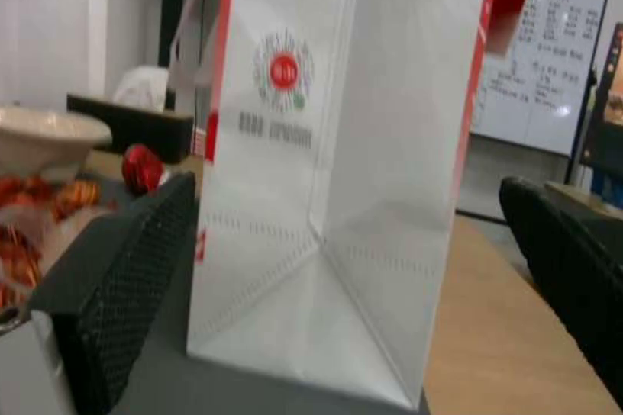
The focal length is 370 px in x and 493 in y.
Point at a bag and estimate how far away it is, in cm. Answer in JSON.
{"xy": [328, 197], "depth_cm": 28.4}
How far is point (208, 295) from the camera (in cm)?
29.4
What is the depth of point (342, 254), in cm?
28.7
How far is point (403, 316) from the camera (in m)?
0.286
